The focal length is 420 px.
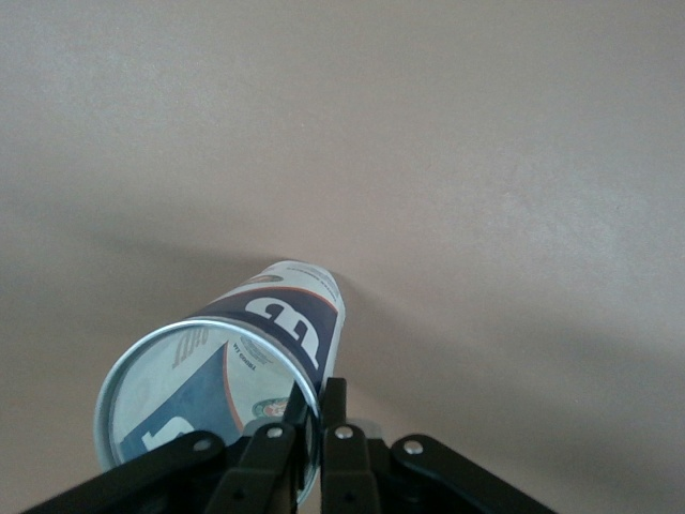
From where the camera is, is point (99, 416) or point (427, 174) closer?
point (99, 416)

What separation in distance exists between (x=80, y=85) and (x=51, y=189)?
0.277ft

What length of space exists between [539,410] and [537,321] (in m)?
0.078

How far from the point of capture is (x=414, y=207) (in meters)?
0.330

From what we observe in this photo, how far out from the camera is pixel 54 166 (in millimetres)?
325

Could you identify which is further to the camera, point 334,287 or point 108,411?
point 334,287

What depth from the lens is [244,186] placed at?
1.075 feet

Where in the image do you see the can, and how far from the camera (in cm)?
(280, 316), 16.2 cm

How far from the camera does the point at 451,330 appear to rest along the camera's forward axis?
0.342 meters

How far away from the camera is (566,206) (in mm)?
329

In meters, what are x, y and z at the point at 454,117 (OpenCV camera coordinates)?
(0.084, -0.112, 0.321)

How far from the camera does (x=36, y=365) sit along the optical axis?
1.134ft

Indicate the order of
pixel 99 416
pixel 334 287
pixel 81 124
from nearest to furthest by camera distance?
pixel 99 416 → pixel 334 287 → pixel 81 124

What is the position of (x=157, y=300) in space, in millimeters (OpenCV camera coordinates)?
(-154, 32, 339)

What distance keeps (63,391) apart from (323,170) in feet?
0.943

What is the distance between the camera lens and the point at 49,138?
323 mm

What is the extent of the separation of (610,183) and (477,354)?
173 mm

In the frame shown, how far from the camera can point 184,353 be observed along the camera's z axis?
181 mm
